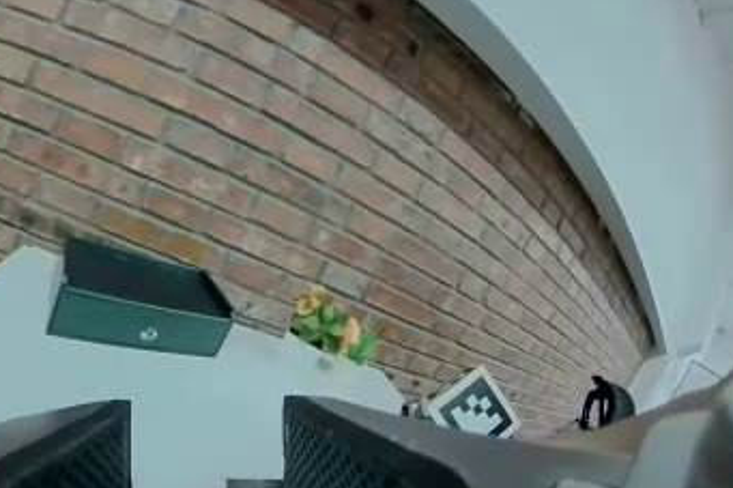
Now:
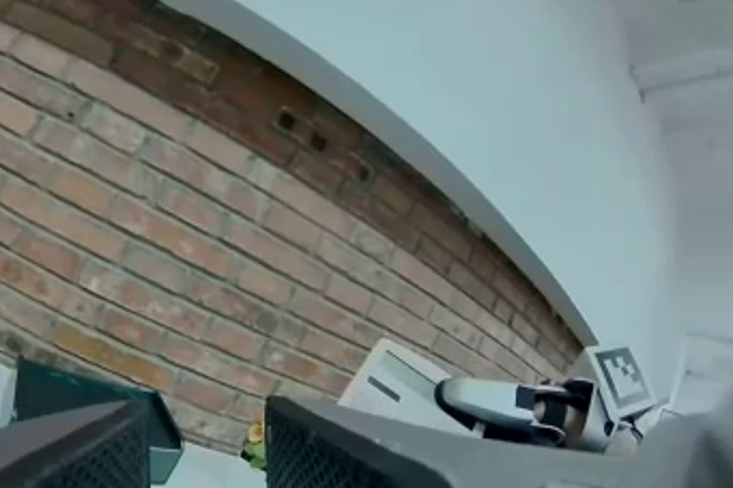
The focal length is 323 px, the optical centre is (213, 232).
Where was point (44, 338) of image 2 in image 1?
[89, 222]
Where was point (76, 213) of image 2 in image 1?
[114, 91]
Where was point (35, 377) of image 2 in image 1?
[85, 254]
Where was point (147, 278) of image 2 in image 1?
[190, 154]
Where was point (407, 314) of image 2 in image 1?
[457, 202]
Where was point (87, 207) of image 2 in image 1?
[124, 84]
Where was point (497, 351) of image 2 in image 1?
[544, 256]
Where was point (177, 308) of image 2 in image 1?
[222, 184]
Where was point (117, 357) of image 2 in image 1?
[163, 237]
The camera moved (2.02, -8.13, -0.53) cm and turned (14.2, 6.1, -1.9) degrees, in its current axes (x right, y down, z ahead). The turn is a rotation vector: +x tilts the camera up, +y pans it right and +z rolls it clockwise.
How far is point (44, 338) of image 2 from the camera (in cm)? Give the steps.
Same point in image 1: (89, 222)
Lens distortion: too large to triangulate
Depth by eye ≈ 52.5 cm
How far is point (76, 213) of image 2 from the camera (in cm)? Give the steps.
Same point in image 1: (114, 91)
Lens distortion: too large to triangulate
Depth by eye ≈ 53.3 cm
